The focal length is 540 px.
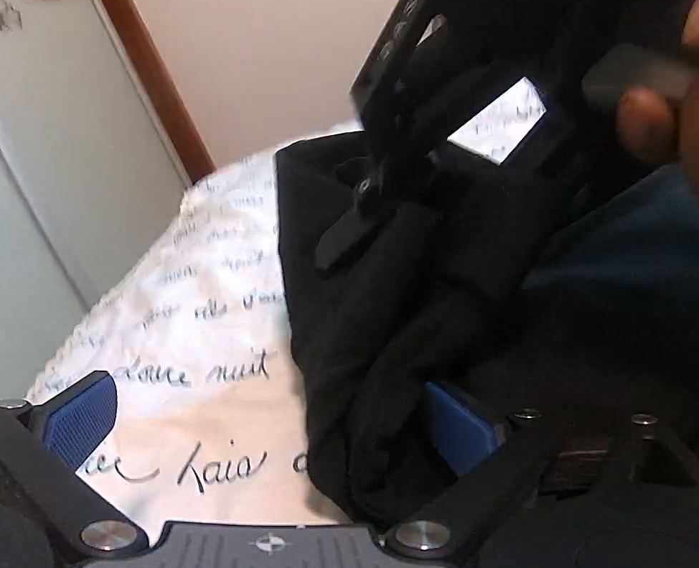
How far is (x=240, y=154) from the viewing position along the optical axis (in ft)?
5.388

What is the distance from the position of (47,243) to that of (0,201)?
0.125 meters

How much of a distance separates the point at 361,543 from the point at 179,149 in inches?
65.70

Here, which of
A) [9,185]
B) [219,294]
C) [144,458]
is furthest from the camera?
[9,185]

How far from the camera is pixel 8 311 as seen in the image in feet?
2.298

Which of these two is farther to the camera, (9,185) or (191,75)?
(191,75)

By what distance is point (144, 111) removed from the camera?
143.2 centimetres

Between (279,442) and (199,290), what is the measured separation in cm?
20.5

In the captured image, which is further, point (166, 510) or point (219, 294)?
point (219, 294)

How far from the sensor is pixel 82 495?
6.7 centimetres

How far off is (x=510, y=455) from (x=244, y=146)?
165.3 centimetres

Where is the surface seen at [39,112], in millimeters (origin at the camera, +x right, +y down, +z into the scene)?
(-629, -354, 926)

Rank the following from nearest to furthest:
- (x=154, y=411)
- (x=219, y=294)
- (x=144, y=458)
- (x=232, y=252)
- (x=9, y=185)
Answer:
(x=144, y=458) < (x=154, y=411) < (x=219, y=294) < (x=232, y=252) < (x=9, y=185)

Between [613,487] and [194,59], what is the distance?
168.8 centimetres

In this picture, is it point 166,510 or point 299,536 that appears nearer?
point 299,536

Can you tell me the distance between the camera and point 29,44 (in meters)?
0.943

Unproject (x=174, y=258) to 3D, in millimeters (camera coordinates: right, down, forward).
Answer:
(-163, -24, 482)

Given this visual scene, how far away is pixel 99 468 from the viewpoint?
22.2cm

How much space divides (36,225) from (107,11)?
0.935 metres

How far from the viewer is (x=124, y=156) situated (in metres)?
1.227

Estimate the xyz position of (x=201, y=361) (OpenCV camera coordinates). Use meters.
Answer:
(-0.081, 0.043, 0.284)

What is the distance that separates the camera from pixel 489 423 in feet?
0.357

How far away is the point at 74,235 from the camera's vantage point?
3.052ft
